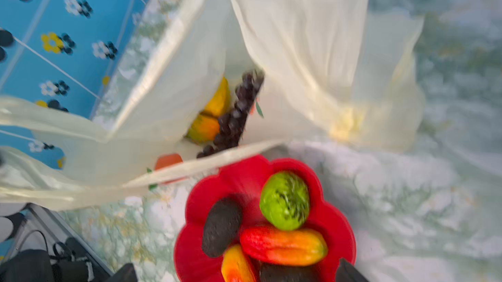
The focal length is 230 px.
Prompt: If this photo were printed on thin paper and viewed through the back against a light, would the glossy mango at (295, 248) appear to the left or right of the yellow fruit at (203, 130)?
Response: Left

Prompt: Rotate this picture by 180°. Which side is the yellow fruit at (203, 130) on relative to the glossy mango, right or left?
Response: Right

